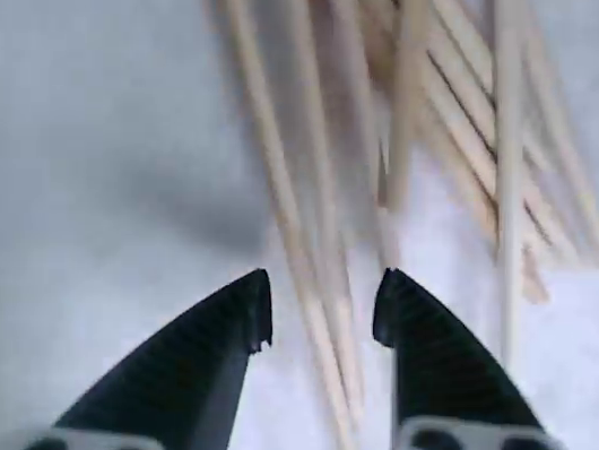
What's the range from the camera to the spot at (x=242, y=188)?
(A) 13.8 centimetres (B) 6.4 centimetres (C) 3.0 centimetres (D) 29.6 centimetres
(A)

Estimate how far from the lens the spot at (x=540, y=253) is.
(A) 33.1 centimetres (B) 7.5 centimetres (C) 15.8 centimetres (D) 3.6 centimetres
(C)

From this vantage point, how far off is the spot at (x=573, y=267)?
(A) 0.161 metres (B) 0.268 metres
(A)

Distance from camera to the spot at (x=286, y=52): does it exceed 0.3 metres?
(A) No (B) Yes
(A)

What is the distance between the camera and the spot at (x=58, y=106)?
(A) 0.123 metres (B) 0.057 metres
(A)

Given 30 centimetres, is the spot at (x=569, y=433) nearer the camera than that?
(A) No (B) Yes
(B)

